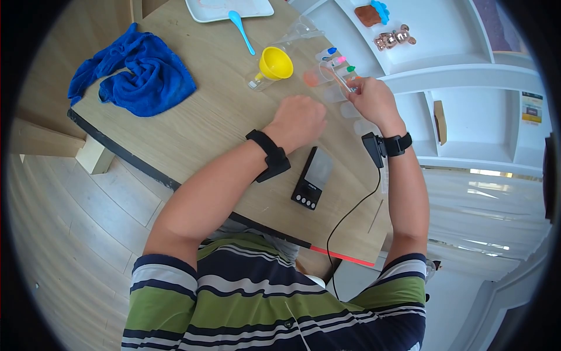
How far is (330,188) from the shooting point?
0.47 meters

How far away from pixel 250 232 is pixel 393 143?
15.77 inches

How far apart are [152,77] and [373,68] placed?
4.922 feet

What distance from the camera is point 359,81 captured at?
30.3 cm

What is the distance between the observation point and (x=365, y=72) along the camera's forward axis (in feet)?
3.80

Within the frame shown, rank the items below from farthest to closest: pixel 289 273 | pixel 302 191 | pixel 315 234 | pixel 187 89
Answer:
pixel 315 234, pixel 302 191, pixel 289 273, pixel 187 89

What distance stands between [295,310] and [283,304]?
23 millimetres

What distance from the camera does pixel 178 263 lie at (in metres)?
0.18

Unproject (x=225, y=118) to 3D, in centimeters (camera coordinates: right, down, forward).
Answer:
(-10.6, -11.1, 31.2)

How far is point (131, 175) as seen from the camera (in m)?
0.69

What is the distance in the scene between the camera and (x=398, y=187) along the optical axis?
0.958ft

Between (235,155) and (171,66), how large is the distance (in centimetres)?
20.8

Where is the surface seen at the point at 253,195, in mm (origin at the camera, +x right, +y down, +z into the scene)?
(-56, 34, 346)

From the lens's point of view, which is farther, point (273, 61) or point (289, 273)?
point (289, 273)

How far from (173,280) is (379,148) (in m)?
0.39

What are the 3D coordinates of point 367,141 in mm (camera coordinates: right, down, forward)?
(163, -69, 312)

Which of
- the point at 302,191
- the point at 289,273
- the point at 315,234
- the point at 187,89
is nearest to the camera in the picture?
the point at 187,89

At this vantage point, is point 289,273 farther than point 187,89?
Yes

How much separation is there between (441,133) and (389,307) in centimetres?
126.3

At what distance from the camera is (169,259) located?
17.3 centimetres

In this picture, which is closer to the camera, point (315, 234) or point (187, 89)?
point (187, 89)

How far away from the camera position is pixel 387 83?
3.173 ft

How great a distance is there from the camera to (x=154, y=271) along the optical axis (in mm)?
149
